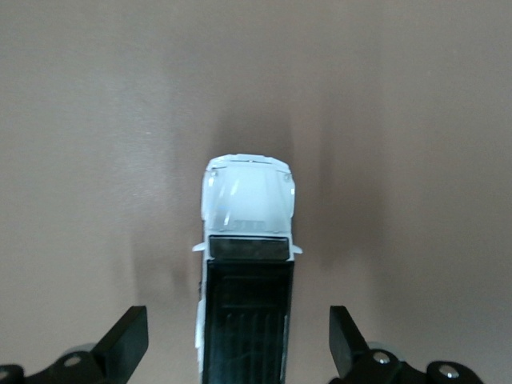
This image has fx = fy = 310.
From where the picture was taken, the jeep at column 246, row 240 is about 15.8 centimetres away.
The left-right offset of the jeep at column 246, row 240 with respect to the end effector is 0.4 centimetres right.
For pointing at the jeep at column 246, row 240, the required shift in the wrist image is up.
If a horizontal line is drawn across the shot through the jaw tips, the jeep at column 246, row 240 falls above it.
